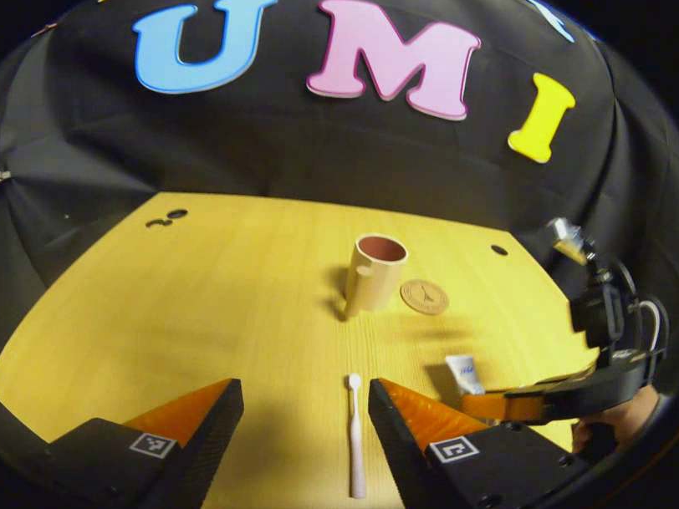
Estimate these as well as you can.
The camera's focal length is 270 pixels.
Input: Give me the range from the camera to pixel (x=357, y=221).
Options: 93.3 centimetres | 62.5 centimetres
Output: 62.5 centimetres
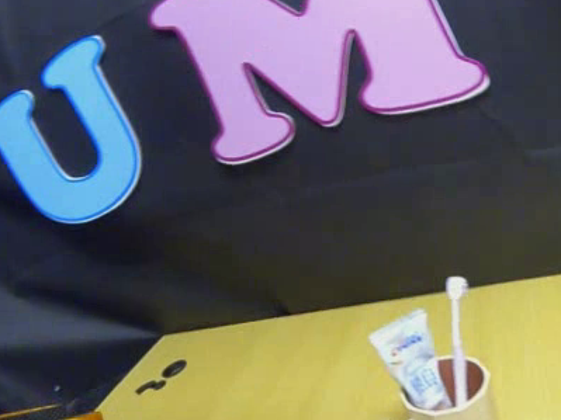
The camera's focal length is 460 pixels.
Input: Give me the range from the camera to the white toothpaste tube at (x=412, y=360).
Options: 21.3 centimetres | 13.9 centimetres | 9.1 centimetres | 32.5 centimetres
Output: 32.5 centimetres
